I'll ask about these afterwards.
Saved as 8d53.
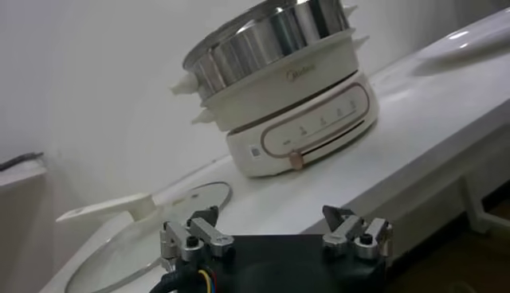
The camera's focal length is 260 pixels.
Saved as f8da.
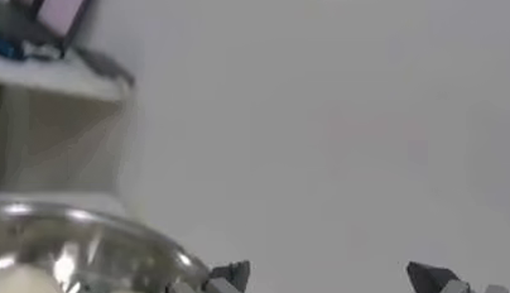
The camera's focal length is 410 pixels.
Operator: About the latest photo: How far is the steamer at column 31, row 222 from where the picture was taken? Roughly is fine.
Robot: 43 cm.
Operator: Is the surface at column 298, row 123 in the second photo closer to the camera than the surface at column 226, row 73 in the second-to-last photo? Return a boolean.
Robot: False
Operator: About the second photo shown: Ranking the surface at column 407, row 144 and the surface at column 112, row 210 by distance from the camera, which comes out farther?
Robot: The surface at column 112, row 210.
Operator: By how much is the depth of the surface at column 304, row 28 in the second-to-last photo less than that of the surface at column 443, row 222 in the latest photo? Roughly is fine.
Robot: 12 cm.
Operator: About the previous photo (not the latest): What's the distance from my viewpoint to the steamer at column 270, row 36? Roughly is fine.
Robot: 34 cm.
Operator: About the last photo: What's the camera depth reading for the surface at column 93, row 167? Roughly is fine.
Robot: 108 cm.
